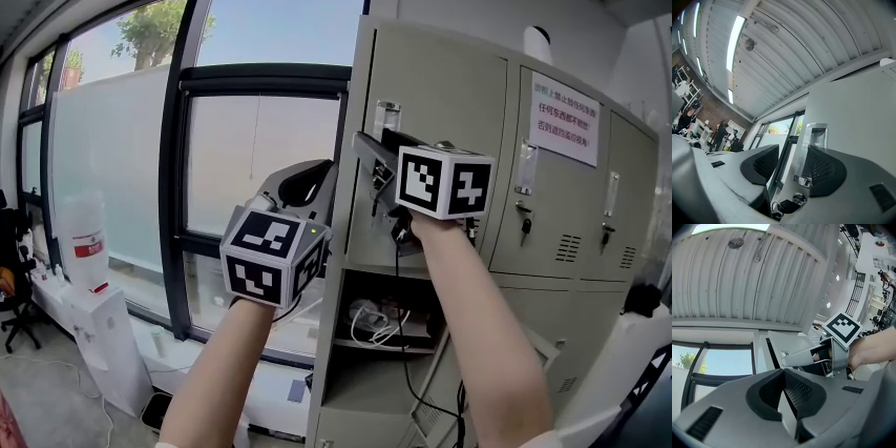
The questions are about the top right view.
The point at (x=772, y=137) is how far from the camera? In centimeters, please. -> 199.2
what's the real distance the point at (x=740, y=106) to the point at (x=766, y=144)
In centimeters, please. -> 301.3
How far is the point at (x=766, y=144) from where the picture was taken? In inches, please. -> 79.9
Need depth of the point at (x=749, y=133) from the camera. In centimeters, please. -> 367.5
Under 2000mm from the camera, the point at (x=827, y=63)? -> Yep.
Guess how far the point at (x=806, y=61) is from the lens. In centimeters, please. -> 92.9
